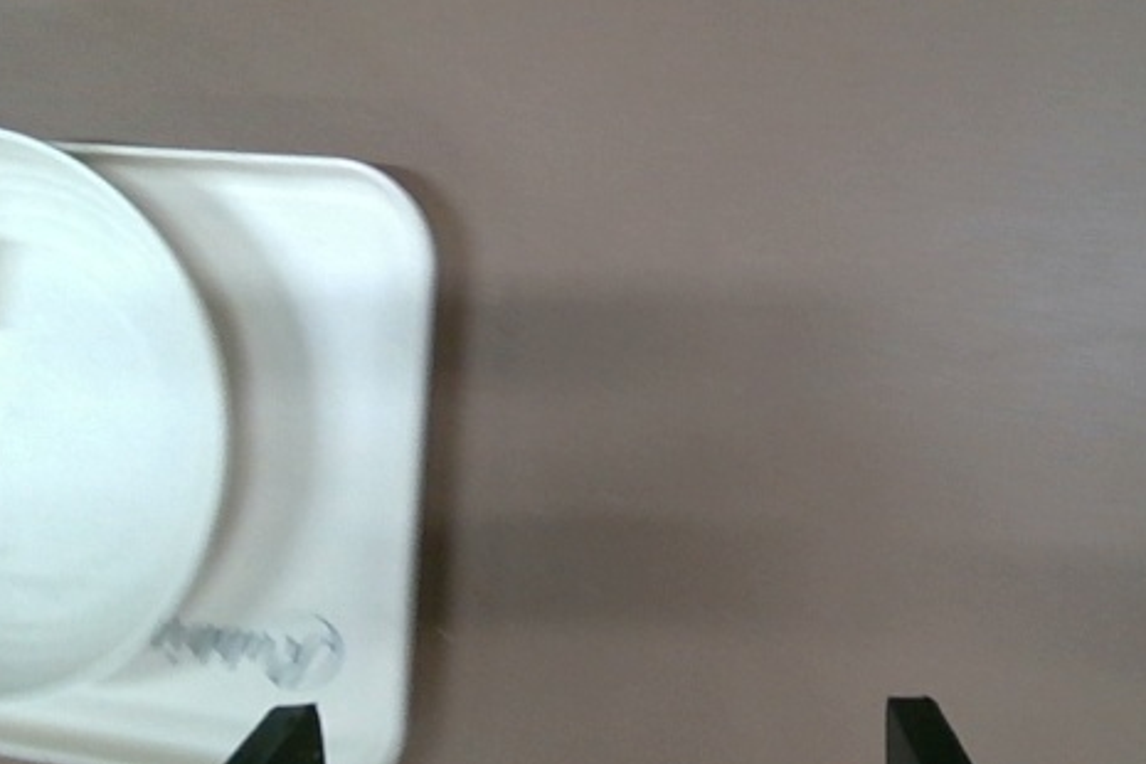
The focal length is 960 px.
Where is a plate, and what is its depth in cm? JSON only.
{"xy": [52, 430], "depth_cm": 34.8}
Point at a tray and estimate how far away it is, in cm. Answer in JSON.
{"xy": [304, 255], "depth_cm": 32.8}
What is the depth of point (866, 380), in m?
0.30
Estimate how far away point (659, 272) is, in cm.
31.3
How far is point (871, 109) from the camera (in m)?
0.30
